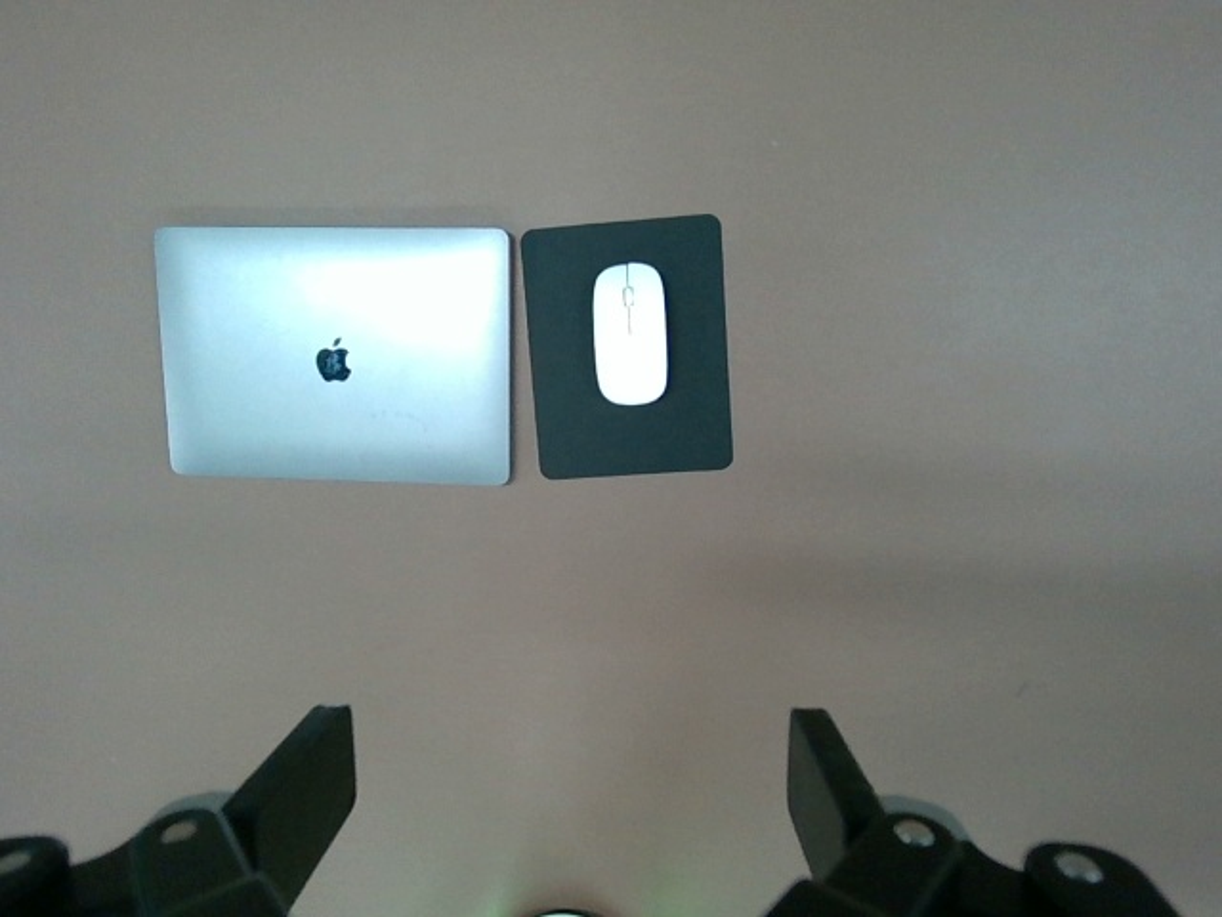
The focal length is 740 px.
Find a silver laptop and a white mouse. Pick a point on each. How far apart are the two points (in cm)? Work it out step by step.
Silver laptop: at (333, 354), depth: about 62.7 cm
White mouse: at (631, 297), depth: about 59.7 cm
Gap across the image: about 25.6 cm
Depth gap = 62.7 - 59.7 = 3.0 cm
Distance = sqrt(gap across the image^2 + depth gap^2) = sqrt(25.6^2 + 3.0^2) = 25.8 cm
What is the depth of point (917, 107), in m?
0.576
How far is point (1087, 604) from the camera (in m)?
0.627
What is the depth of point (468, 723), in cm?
67.7
